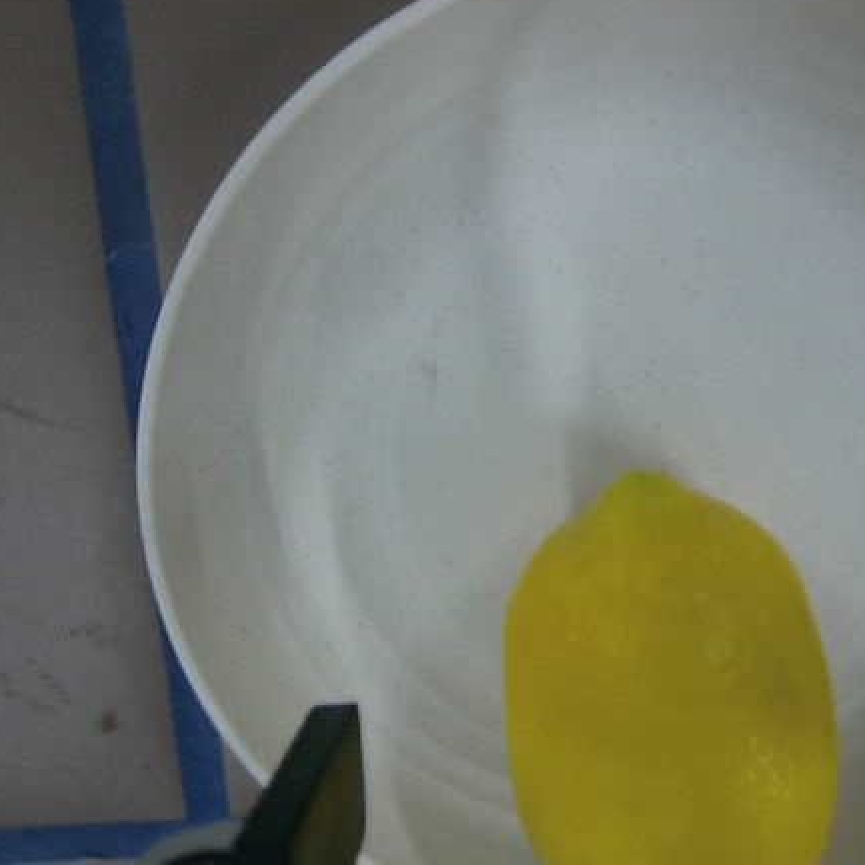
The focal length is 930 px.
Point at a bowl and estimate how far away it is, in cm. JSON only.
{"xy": [718, 210], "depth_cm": 18.5}
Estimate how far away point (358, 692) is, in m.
0.20
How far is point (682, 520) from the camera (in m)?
0.16
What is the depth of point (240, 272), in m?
0.17
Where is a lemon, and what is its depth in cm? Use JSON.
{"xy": [674, 716], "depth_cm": 14.5}
